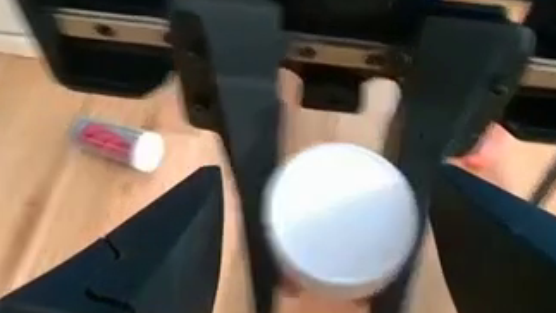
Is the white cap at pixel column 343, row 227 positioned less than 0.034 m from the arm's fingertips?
Yes.
